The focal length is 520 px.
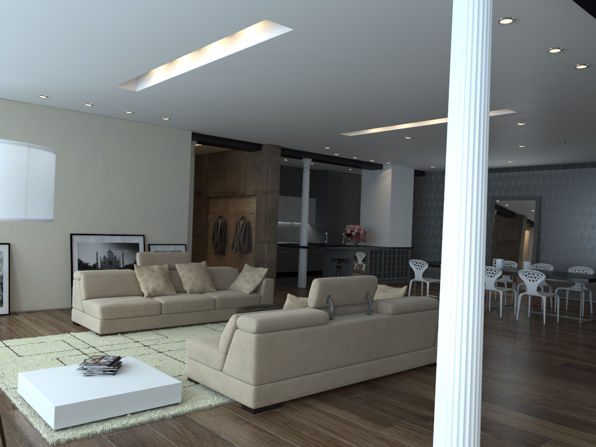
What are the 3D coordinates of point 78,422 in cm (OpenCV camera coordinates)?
(-143, 130, 337)

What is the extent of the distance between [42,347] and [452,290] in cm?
478

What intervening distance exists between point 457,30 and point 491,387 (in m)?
3.57

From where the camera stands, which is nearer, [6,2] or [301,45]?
[6,2]

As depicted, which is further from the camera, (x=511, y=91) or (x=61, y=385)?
(x=511, y=91)

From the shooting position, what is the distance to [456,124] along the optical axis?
81.5 inches

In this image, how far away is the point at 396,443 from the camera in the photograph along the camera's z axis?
3344mm

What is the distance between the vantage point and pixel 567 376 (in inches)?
200

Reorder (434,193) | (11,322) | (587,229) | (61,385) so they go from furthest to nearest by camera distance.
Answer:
(434,193) > (587,229) > (11,322) > (61,385)

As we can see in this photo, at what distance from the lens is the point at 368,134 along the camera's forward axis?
28.9ft

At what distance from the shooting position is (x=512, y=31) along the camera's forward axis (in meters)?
4.10

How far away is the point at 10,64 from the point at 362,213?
9466 mm

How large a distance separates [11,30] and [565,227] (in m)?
11.1

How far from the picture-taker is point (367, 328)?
14.9ft

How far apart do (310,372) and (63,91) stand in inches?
194

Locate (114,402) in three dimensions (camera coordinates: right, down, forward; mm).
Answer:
(-1251, 1223, 3526)

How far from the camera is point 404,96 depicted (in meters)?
6.23

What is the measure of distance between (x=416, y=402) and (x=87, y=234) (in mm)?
5806

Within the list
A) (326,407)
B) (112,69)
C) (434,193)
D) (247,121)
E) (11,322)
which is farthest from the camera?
(434,193)

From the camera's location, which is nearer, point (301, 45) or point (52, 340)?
point (301, 45)

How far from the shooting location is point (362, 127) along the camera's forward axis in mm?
8232

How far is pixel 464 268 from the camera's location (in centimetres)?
204

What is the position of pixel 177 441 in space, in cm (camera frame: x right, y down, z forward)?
(-76, 137, 325)
